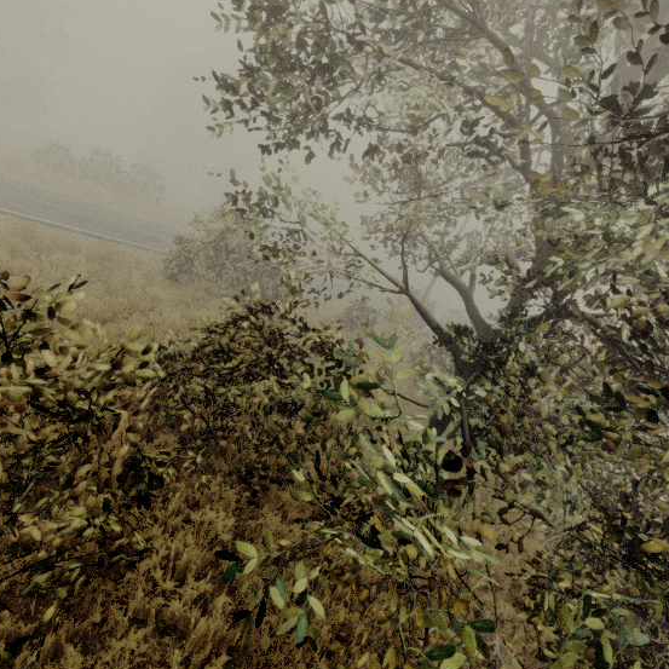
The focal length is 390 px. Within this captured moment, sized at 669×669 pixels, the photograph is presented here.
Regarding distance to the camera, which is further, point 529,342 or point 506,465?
point 529,342

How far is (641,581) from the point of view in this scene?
3369 millimetres

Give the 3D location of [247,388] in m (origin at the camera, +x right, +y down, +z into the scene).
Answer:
(-1.19, 0.73, 5.40)

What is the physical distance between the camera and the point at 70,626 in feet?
11.9

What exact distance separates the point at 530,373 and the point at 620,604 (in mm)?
2362

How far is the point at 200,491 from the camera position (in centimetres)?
519

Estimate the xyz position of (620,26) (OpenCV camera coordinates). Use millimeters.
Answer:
(1985, -2148, 2519)

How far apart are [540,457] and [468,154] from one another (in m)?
4.00

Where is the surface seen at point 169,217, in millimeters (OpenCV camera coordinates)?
(-12167, -8790, 28886)

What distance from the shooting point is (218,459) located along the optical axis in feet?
20.6

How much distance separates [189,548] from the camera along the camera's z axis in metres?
4.93

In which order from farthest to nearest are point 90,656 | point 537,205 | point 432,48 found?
1. point 537,205
2. point 432,48
3. point 90,656

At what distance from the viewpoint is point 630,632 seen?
2905 mm

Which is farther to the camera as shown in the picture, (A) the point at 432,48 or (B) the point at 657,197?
(A) the point at 432,48

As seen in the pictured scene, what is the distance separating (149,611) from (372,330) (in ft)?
14.8

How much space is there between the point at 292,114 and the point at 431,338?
84.1 feet

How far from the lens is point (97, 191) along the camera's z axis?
24380mm

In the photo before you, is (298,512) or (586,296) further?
(298,512)

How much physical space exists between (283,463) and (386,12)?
6.07 m

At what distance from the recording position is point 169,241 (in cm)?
2029

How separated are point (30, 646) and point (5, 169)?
23.6 meters

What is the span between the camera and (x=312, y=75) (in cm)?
515

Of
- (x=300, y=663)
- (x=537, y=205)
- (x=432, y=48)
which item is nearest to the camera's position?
(x=300, y=663)
